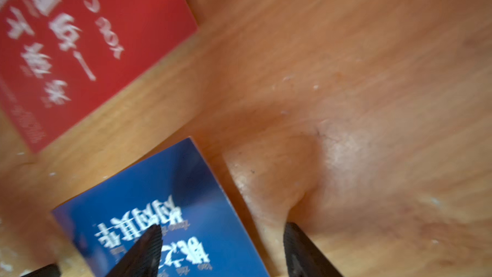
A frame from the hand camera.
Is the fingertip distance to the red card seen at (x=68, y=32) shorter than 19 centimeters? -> yes
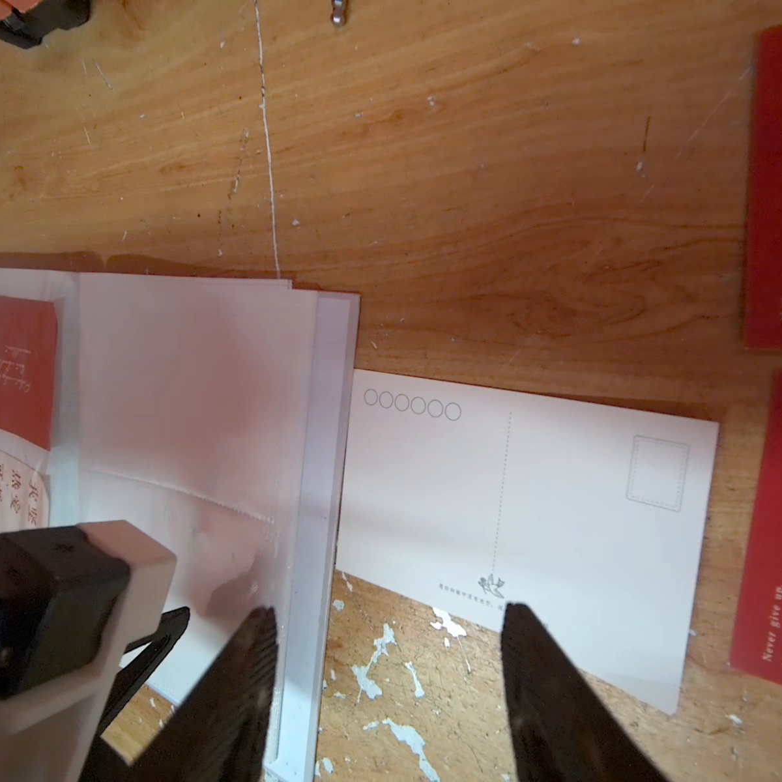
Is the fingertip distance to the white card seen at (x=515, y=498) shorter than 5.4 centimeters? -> no
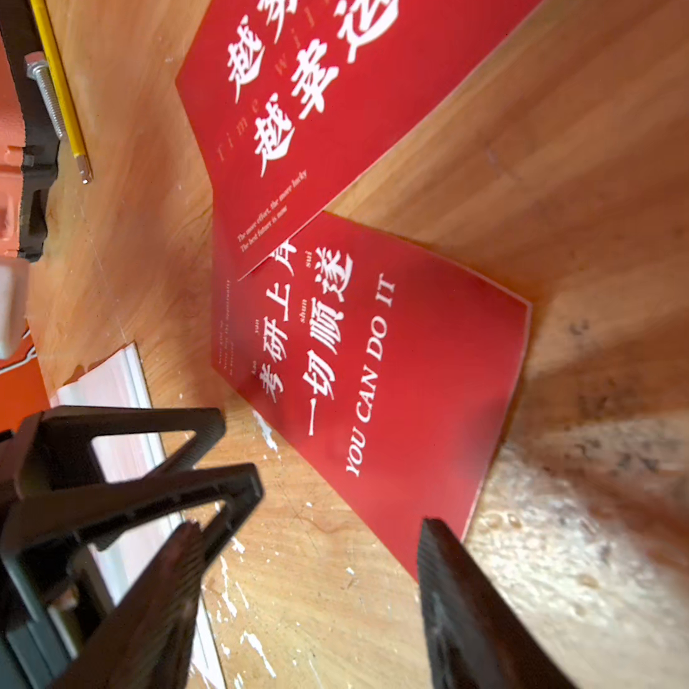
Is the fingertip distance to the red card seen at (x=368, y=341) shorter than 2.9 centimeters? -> no
